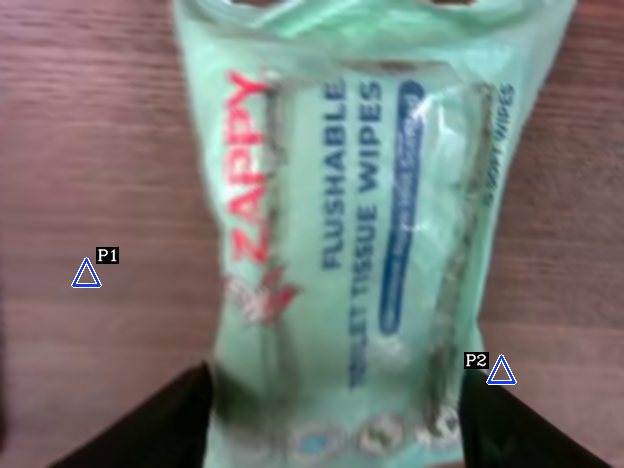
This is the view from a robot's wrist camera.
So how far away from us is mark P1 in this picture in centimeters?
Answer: 11.6
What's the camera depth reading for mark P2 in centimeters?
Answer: 12.2
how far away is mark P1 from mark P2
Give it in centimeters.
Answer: 12.0
